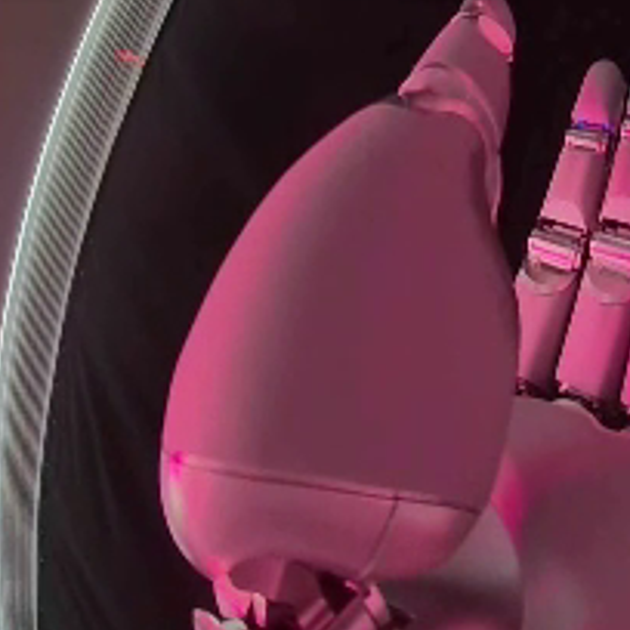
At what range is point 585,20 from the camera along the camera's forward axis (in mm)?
456

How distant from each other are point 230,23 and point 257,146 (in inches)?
11.45

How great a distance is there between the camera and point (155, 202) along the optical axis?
1001 millimetres

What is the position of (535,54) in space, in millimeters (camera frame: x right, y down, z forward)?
(319, -305, 506)

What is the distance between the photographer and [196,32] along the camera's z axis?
3.171 feet

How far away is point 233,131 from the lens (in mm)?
863

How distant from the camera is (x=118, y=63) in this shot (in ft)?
3.319

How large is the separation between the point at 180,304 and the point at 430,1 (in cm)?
71.0

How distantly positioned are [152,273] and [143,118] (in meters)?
0.338

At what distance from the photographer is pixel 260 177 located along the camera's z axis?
31.95 inches

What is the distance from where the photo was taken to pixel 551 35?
1.607 ft

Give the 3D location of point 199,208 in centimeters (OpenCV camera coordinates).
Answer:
(-25.5, -16.9, 91.2)

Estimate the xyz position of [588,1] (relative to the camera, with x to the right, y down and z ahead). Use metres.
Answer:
(0.395, -0.366, 0.450)

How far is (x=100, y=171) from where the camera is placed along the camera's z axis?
3.583ft

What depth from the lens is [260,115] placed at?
2.686ft
